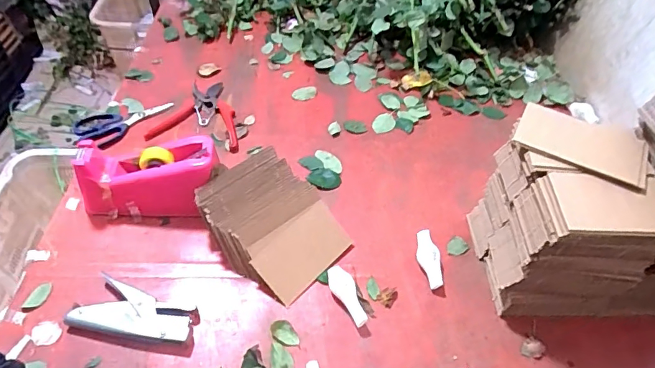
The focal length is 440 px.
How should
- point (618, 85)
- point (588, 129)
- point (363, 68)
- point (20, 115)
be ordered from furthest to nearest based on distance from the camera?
point (20, 115), point (363, 68), point (618, 85), point (588, 129)

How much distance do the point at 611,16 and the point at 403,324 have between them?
683 millimetres

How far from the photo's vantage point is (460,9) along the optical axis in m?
0.92

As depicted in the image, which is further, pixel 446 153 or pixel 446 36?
pixel 446 36

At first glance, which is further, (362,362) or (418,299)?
(418,299)

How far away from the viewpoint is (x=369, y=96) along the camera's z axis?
893 millimetres

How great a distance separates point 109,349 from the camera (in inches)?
21.24

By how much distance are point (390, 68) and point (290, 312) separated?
60.3cm

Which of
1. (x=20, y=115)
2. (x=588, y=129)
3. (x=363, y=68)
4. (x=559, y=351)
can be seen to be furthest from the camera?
(x=20, y=115)

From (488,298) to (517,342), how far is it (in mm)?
66

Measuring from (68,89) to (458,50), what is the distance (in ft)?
5.86

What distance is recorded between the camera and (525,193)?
52.8 cm

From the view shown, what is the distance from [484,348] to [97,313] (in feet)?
1.62

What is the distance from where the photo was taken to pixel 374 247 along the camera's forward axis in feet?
2.20

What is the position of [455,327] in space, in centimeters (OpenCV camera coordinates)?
(17.2, 19.4, 58.9)

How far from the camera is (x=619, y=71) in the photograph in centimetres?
78.4

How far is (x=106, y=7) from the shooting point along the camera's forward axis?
207.2 centimetres

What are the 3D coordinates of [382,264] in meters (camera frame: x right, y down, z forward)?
(0.082, 0.120, 0.650)

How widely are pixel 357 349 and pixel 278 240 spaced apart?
18.0 centimetres

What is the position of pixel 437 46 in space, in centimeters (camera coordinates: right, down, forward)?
(23.9, -29.9, 94.8)

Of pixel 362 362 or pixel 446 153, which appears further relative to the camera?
pixel 446 153

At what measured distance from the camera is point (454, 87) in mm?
907

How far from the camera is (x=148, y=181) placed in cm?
60.9
